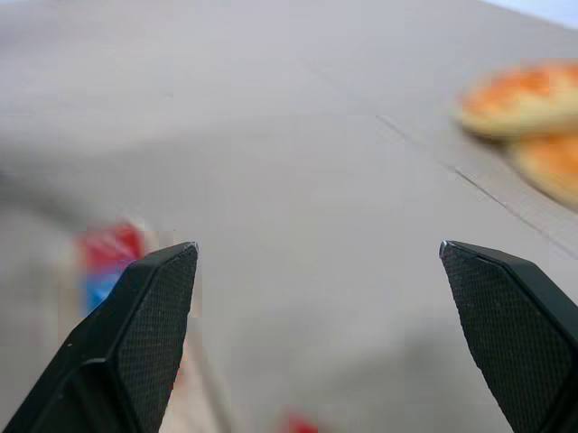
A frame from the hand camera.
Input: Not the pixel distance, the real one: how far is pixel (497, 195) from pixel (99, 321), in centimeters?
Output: 25.2 centimeters
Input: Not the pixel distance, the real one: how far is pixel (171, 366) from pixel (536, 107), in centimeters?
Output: 28.3 centimeters
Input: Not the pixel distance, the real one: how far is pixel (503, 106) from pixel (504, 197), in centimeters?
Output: 7.2 centimeters
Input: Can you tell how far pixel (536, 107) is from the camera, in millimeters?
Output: 246 millimeters
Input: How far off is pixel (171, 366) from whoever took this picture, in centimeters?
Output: 7.9 centimeters
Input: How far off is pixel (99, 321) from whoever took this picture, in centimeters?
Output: 6.2 centimeters
